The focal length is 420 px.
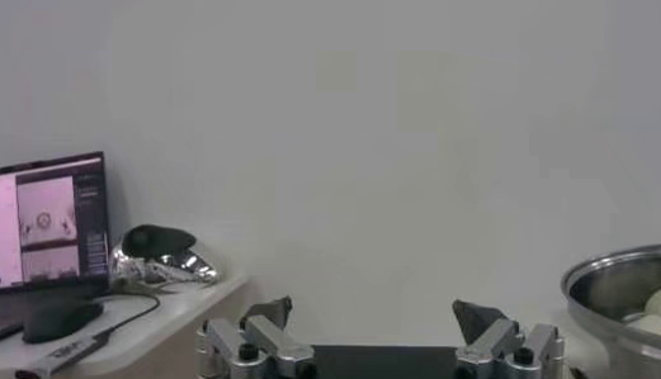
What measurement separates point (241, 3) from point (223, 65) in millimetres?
115

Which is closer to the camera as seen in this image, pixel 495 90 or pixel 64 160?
pixel 495 90

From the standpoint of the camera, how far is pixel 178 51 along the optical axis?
2.658 feet

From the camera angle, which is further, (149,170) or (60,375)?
(149,170)

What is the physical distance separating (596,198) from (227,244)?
2.109 feet

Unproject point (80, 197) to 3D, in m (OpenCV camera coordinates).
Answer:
(-0.473, 0.015, 0.820)

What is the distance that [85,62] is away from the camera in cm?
85.6

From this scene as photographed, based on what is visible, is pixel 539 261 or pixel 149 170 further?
pixel 149 170

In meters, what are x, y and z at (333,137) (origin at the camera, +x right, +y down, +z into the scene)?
(0.006, -0.090, 0.743)

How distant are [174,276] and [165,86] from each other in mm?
359

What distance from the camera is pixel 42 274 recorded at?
2.705ft

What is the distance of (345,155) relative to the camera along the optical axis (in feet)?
2.418

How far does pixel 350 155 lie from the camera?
2.411ft

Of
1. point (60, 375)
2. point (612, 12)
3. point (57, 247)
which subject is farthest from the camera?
point (57, 247)

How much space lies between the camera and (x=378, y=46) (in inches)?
28.59

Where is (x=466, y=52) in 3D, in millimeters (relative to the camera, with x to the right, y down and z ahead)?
(227, -228, 695)

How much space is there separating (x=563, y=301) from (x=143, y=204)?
0.778 m

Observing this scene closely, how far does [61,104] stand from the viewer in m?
0.868

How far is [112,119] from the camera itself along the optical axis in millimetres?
842

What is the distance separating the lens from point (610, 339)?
0.912 feet

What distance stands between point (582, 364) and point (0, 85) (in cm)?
110.4

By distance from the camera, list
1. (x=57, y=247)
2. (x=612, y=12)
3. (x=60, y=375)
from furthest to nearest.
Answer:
(x=57, y=247), (x=612, y=12), (x=60, y=375)

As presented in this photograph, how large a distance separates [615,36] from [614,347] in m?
0.574
